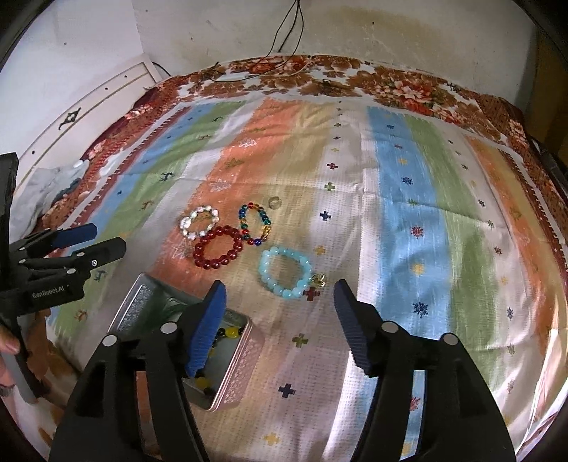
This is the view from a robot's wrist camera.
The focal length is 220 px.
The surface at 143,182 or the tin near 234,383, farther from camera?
surface at 143,182

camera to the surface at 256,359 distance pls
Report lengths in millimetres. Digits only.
190

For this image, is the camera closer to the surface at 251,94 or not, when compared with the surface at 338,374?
No

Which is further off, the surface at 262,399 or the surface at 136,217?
surface at 136,217

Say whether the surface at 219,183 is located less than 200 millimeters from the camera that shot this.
No

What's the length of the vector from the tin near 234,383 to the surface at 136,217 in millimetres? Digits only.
341

